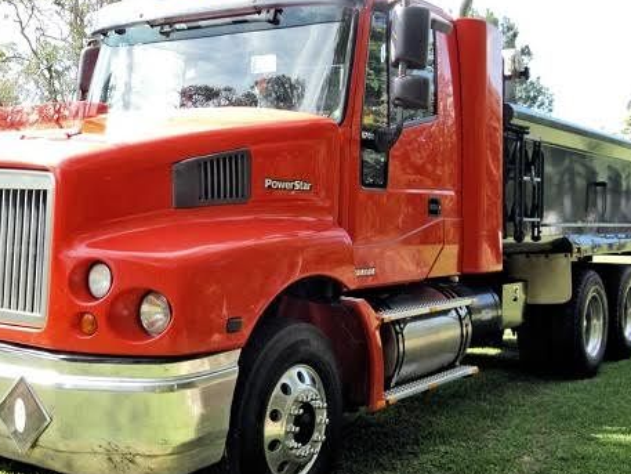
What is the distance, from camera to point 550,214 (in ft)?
24.9

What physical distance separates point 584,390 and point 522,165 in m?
2.14

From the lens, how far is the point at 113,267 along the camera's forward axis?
3.34 m

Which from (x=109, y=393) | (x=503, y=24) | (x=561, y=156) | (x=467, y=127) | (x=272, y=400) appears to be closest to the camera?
(x=109, y=393)

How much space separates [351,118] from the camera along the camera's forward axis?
4655mm

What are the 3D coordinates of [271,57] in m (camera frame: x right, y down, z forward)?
(-0.26, -1.06, 4.68)

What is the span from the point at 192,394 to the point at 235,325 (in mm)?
385

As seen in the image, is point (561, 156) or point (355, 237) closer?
point (355, 237)

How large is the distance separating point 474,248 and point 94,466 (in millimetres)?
3472

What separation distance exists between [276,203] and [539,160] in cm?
382

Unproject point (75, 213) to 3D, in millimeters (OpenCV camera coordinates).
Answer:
(-1040, -101, 3428)

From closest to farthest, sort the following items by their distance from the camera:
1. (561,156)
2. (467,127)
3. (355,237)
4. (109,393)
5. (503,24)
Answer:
(109,393), (355,237), (467,127), (561,156), (503,24)

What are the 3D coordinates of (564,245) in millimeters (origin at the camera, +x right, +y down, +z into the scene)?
(2354, 77, 7656)

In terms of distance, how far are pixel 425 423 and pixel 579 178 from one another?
11.8 ft

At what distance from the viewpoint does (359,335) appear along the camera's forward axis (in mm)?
4617

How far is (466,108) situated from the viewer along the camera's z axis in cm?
593

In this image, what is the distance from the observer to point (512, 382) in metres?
7.63

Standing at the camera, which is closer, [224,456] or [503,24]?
[224,456]

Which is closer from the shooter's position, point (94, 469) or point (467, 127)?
point (94, 469)

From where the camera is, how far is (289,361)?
3.99 m

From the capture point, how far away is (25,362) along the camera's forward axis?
11.2 ft

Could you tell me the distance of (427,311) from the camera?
17.6 ft

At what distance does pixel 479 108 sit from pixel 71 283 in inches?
141
